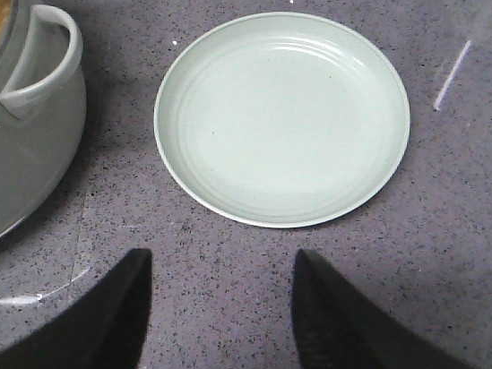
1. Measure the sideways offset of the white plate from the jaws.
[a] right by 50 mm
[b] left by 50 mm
a
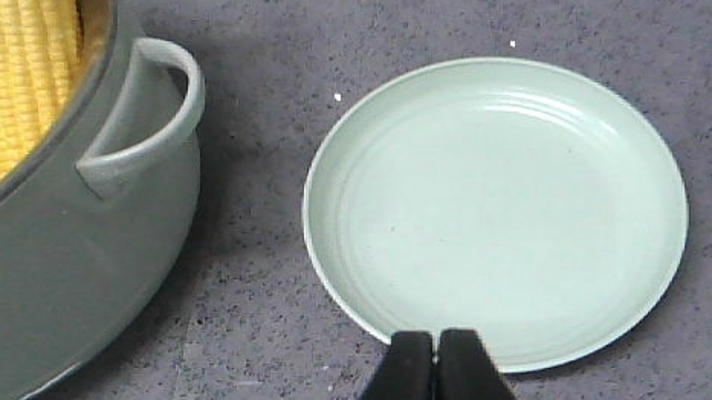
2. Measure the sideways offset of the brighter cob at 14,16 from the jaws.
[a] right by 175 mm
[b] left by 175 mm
b
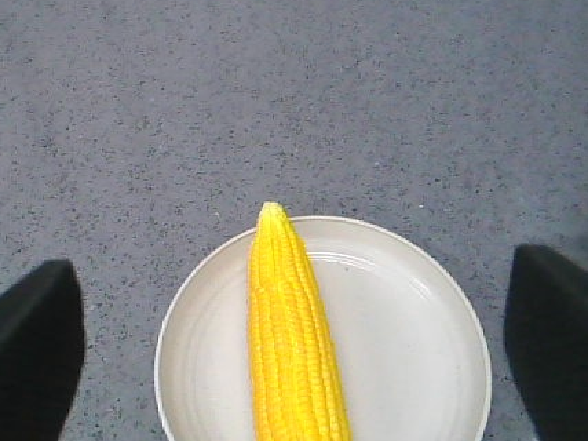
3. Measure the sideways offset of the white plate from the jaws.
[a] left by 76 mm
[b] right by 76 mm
b
